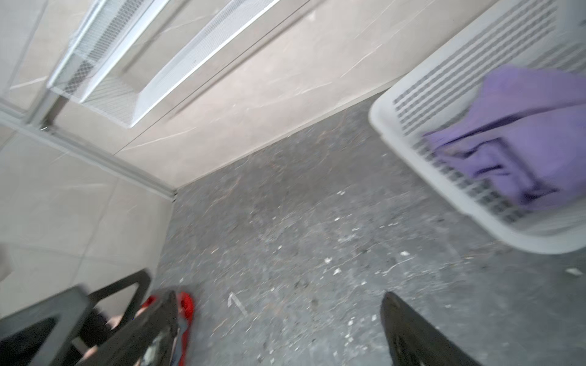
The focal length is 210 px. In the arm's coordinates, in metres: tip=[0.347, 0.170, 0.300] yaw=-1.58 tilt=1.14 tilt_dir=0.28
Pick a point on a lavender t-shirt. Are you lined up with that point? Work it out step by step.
Lavender t-shirt: pixel (522, 142)
Where the gripper would land, going straight down: (382, 319)
Offset right in the image ~ 0.210 m
Offset up in the image ~ 0.161 m
Image right, in the arm's axes = (cos(yaw), sin(yaw)) = (cos(-1.58), sin(-1.58)) = (-0.009, -1.000)
Image up, in the arm's axes = (-sin(yaw), cos(yaw)) = (1.000, -0.009)
Move = offset right * image right + offset up * image up = 0.210 * (-0.009, -1.000) + 0.161 * (1.000, -0.009) = (0.159, -0.211) m
Target = tip + move = (0.347, 0.170) + (0.159, -0.211) = (0.506, -0.041) m
Distance to move = sqrt(0.159**2 + (-0.211)**2) = 0.264 m
Lined up (within 0.02 m)? 0.264 >= 0.02, so no
